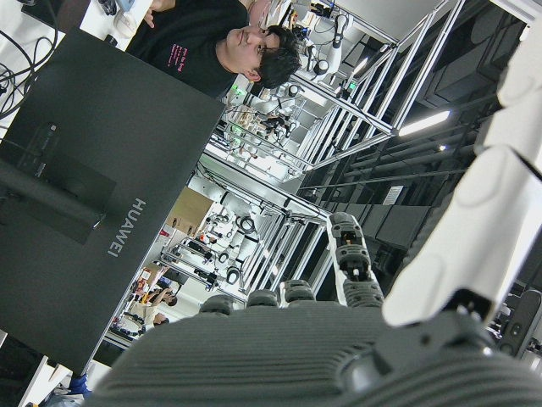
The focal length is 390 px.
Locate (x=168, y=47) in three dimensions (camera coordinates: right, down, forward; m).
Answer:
(-0.374, -0.575, 1.425)

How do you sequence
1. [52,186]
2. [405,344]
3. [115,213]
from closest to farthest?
[405,344] → [52,186] → [115,213]

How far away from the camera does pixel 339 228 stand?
241 mm

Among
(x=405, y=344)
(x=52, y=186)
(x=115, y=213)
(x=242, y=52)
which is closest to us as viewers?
(x=405, y=344)

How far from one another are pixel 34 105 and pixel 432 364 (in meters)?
0.78

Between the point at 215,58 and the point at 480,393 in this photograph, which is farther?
the point at 215,58

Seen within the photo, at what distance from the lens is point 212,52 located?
1.44 m

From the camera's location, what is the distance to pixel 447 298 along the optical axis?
3.92 inches

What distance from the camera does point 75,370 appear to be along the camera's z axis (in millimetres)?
674

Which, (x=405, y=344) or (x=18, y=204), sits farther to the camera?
(x=18, y=204)

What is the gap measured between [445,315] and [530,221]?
0.159 feet

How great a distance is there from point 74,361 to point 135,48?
3.753 ft

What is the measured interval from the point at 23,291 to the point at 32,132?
0.28 m

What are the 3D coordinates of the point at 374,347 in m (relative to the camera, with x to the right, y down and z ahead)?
(0.025, 0.035, 0.097)

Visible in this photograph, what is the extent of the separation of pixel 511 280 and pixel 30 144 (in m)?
0.76

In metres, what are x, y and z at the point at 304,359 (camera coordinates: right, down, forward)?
(0.010, 0.049, 0.125)

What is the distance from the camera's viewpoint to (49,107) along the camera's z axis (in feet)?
2.24

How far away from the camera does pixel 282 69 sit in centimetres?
139.7

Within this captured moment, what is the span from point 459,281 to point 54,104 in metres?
0.74

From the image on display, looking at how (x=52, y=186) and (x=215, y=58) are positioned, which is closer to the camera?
(x=52, y=186)

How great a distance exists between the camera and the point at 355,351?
0.13m

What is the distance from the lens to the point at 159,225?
2.208 ft

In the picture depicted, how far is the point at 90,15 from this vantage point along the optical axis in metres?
0.93
